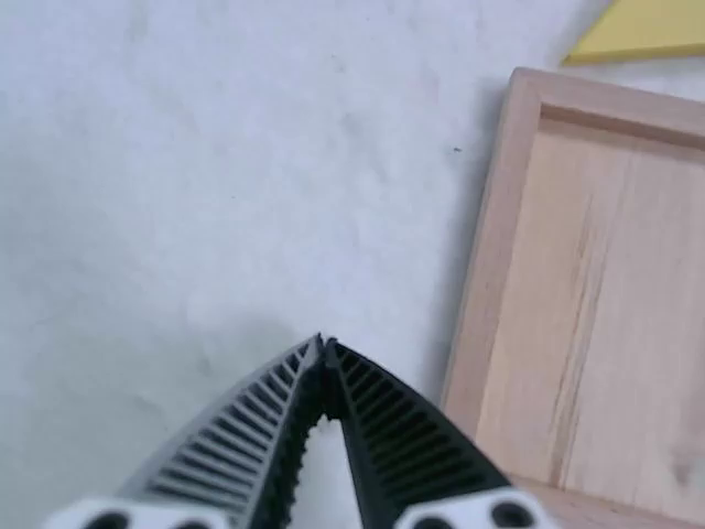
- Let me know whether the tray at [487, 266] is farther from the camera than 100 mm. True or false?
- True
- I want to know how far the point at [65, 55] is from the camera.
- The point at [65, 55] sits about 154 mm away.
- Quick sanity check: the point at [465, 218] more than 300 mm out from the camera? True or false?
- False
- How far off is the point at [12, 315] from whoever took this picture?
- The camera is 143 mm from the point at [12, 315].
- Could you estimate how far the point at [568, 476] is from the camera?
- The camera is 127 mm from the point at [568, 476].
- Less than 200 mm between the lens and the point at [375, 220]? True or false?
- True
- How much is the distance from the point at [568, 476] to the point at [465, 218]?
- Best guess: 72 mm.
- What depth would a depth sensor at the camera report for the point at [606, 17]?
- It's roughly 141 mm from the lens.
